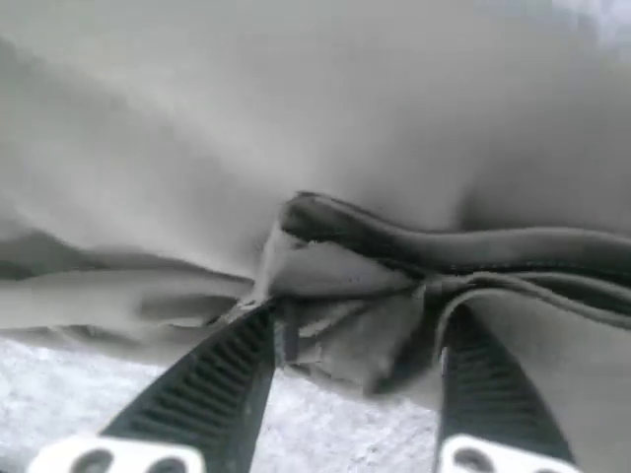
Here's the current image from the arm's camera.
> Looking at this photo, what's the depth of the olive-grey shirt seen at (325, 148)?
The depth is 10.6 centimeters.
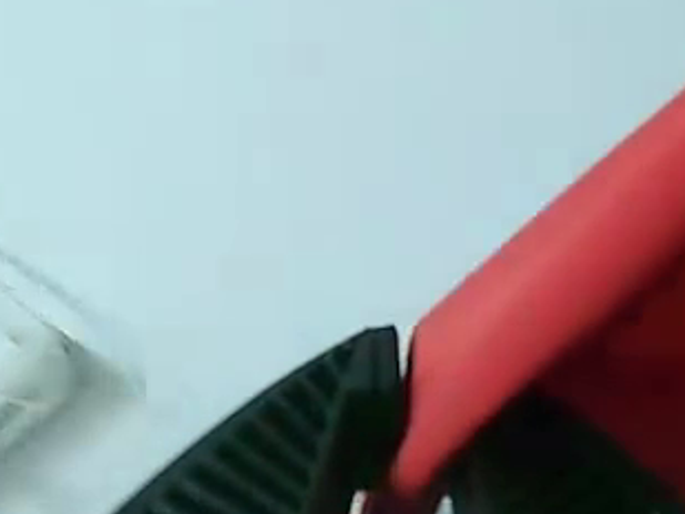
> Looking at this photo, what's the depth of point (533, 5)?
The depth is 46.4 centimeters.
